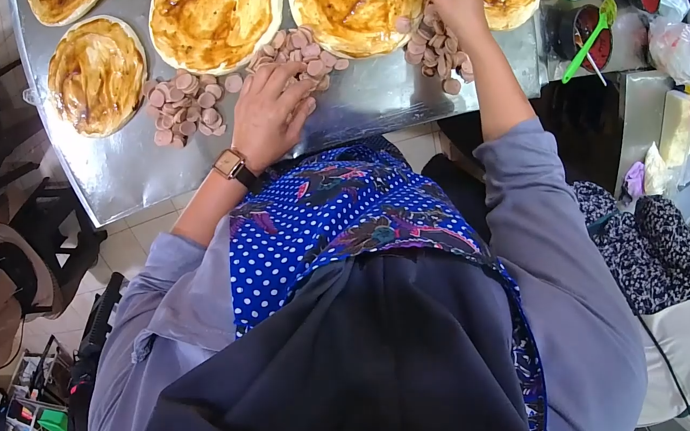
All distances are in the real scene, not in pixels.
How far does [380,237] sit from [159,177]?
458 mm

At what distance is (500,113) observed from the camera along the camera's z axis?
35.7 centimetres

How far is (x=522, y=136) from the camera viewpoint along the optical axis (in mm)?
338

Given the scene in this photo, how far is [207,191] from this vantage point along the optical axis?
0.372m

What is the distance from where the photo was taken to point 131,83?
409 mm

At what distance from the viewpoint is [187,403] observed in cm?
13.3

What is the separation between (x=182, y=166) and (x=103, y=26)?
0.933ft

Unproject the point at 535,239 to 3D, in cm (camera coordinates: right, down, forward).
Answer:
(18.3, 2.5, 27.9)

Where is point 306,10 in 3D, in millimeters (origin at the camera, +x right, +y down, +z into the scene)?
(-55, -293, 405)

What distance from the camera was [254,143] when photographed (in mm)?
372

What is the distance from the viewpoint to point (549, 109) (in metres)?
1.177

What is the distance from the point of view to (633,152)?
66.7cm

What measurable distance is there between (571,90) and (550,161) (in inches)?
43.63

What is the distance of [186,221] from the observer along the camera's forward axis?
368 millimetres

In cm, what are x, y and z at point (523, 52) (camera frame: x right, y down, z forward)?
(32.9, -29.5, 48.5)
